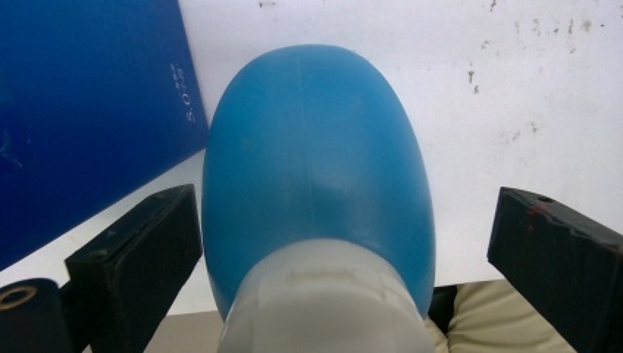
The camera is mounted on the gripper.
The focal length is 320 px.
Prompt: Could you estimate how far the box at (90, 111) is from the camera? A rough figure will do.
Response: 0.10 m

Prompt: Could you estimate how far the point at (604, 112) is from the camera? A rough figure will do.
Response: 0.23 m

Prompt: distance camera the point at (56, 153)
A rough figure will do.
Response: 0.09 m

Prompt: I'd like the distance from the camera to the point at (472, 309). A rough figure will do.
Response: 0.47 m

